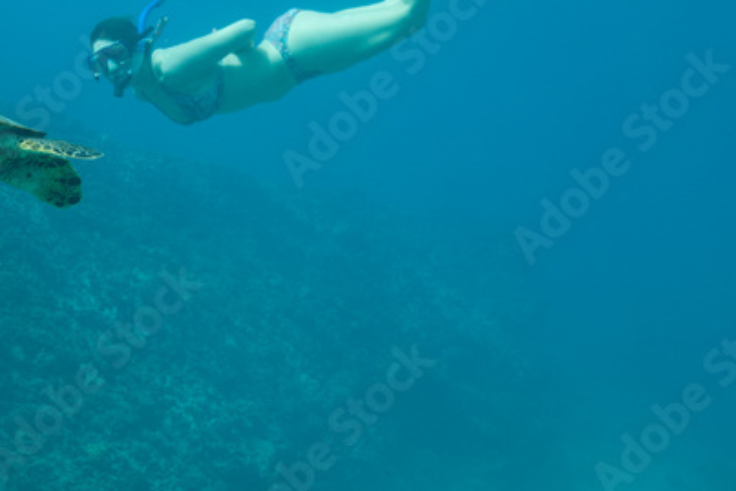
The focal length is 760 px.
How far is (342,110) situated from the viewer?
52679 millimetres

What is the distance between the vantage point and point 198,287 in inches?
568

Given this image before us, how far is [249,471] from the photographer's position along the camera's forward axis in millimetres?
12122

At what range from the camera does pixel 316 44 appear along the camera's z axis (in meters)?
8.80

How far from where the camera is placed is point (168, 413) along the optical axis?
1161 cm

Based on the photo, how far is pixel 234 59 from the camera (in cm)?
855

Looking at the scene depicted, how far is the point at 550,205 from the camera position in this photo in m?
50.8

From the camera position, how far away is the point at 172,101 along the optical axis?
860cm

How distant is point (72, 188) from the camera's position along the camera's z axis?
406 centimetres
